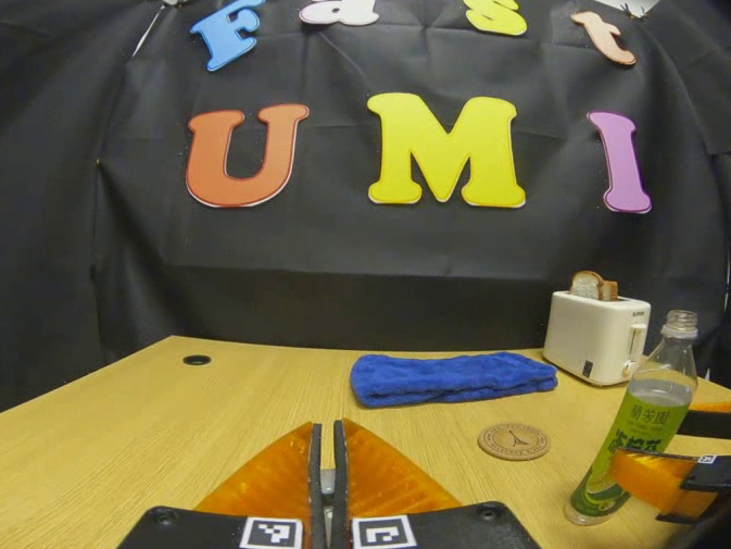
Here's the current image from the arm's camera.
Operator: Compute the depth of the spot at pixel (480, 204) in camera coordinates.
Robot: 26.1in.
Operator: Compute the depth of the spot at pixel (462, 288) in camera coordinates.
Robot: 26.2in.
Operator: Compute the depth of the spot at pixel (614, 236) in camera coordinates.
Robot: 25.4in.
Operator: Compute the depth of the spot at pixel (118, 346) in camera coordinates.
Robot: 27.9in.
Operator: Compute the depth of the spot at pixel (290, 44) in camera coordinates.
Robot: 26.8in.
